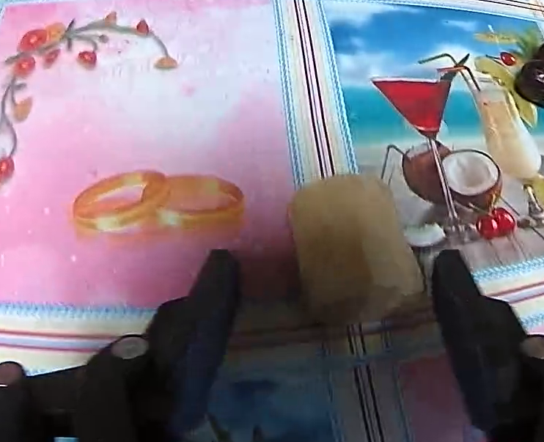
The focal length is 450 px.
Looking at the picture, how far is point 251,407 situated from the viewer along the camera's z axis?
0.394ft

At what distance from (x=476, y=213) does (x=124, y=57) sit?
0.471ft

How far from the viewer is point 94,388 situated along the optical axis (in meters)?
0.072

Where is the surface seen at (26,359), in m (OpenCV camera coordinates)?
(-0.073, 0.043, 0.116)

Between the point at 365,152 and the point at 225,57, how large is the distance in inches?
2.52

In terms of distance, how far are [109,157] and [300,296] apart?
0.076 metres

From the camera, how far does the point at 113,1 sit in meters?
0.168

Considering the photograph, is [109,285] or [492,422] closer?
[492,422]

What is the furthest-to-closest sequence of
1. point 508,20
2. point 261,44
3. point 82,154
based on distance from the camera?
point 508,20, point 261,44, point 82,154

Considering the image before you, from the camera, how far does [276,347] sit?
127 millimetres

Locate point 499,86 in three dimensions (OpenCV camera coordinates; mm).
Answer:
(101, -58, 176)

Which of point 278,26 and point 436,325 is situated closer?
point 436,325

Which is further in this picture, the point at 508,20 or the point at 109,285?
the point at 508,20

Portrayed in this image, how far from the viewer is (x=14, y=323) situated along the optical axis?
0.391ft

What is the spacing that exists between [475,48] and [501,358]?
16.1 centimetres

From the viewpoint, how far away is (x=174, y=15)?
0.168 metres

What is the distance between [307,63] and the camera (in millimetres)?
166

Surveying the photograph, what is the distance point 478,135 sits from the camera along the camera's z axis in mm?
164

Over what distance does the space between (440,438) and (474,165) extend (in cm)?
10.1

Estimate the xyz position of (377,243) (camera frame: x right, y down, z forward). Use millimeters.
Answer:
(26, 6, 110)

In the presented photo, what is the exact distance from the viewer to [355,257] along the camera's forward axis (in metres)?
0.110

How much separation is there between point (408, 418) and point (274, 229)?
2.81 inches

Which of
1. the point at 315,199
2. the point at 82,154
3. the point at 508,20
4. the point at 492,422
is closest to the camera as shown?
the point at 492,422
